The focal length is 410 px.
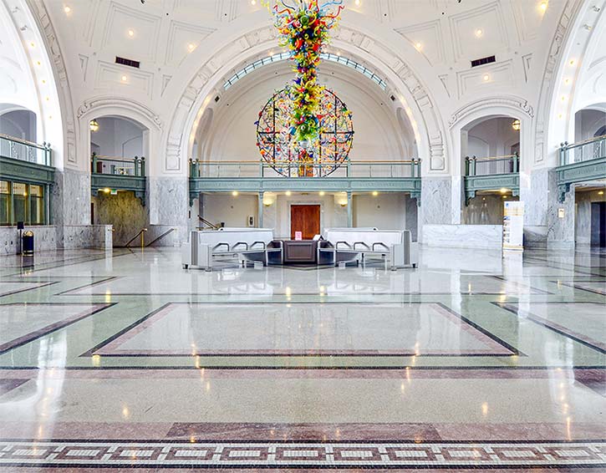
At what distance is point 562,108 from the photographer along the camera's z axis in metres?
17.9

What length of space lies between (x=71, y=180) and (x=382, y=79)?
648 inches

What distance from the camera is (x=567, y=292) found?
655 centimetres

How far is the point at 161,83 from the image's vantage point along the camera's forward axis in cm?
2083

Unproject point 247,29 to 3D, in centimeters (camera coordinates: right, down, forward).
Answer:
(-285, -1068, 2094)

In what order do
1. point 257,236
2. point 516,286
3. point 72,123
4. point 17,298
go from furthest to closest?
point 72,123, point 257,236, point 516,286, point 17,298

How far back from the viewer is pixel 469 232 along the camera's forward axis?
18062mm

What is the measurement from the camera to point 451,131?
68.9 ft

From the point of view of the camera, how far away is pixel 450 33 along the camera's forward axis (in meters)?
20.0

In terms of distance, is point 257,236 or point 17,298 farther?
point 257,236

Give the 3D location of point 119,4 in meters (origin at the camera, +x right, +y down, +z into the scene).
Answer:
(-8.40, -10.64, 18.61)

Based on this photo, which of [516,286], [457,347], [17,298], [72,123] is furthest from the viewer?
[72,123]

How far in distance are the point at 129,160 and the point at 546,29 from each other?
66.9ft

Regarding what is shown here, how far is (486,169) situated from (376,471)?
2562cm

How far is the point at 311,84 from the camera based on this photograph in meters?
9.02

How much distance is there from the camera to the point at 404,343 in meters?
3.72

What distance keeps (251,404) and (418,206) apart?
21.1 metres

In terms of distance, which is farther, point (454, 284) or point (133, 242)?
point (133, 242)

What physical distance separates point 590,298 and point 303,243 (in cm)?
682

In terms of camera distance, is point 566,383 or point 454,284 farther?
point 454,284

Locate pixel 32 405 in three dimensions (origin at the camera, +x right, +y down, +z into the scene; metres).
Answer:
(-1.63, 1.02, 2.44)

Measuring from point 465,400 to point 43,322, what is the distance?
4.41 m

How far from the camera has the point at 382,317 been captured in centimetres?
477
